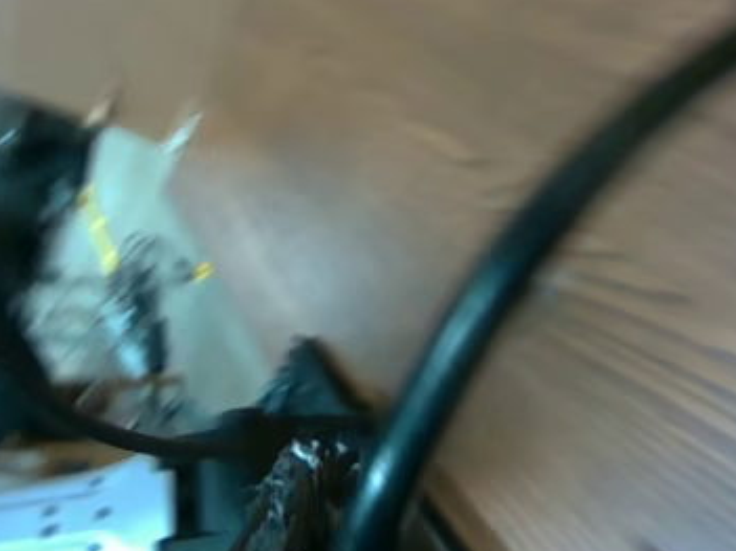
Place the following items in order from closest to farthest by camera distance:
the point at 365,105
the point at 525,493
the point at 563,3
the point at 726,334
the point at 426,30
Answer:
the point at 726,334, the point at 525,493, the point at 563,3, the point at 426,30, the point at 365,105

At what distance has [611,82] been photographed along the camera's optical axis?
0.423 meters

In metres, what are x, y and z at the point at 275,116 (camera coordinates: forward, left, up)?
(0.708, 0.098, 0.169)

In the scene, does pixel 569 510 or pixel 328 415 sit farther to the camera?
pixel 328 415

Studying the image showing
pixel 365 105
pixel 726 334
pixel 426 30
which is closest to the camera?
pixel 726 334

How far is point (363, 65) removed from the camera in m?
0.612

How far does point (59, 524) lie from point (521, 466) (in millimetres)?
263

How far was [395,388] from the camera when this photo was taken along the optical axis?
0.508 metres

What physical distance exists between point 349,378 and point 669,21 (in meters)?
0.338

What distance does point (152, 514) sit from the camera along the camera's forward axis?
0.364 m

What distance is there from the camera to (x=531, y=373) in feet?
1.400

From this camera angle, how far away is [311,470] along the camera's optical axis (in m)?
0.085

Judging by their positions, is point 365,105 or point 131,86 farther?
point 131,86

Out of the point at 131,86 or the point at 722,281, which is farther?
the point at 131,86

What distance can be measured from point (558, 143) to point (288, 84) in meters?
0.352

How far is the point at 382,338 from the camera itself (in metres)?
0.527

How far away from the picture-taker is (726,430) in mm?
341

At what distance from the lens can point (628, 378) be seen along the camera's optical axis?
1.252 ft

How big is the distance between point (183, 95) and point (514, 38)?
1.632 feet

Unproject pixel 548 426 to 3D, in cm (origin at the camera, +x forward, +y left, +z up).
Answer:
(41.2, -10.7, -8.9)

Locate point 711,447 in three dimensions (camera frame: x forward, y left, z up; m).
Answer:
(0.345, -0.170, -0.085)

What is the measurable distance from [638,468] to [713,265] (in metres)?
0.114

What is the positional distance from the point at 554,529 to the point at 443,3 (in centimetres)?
40.1
